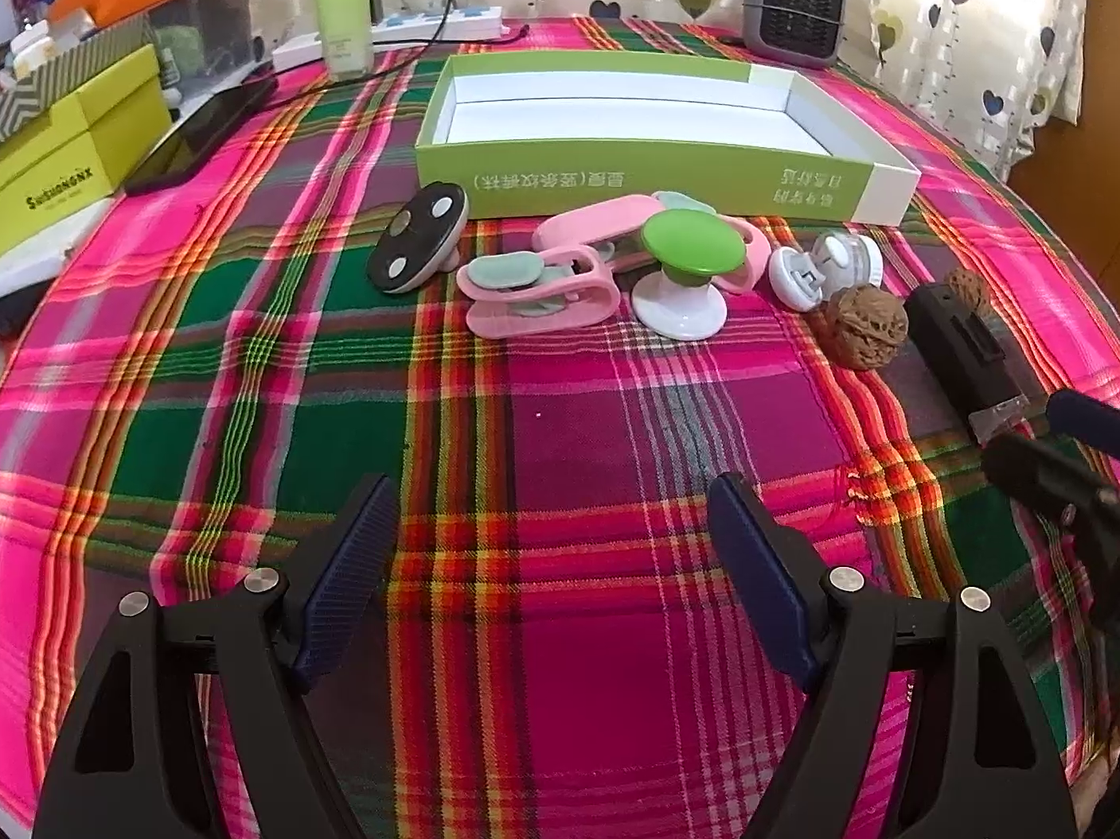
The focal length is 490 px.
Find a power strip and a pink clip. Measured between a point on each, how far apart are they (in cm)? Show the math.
Power strip: pixel (466, 23), depth ≈ 40.7 cm
Pink clip: pixel (591, 293), depth ≈ 15.4 cm
Gap in the image plane ≈ 32.6 cm
Depth gap = 40.7 - 15.4 = 25.3 cm
Straight-line distance = √(gap in the image plane² + depth gap²) = √(32.6² + 25.3²) = 41.3 cm
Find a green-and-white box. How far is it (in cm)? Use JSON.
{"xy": [515, 153], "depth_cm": 17.3}
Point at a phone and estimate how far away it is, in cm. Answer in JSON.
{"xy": [179, 156], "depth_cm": 25.4}
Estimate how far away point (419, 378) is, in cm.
14.4
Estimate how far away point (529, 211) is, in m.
0.193
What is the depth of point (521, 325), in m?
0.155
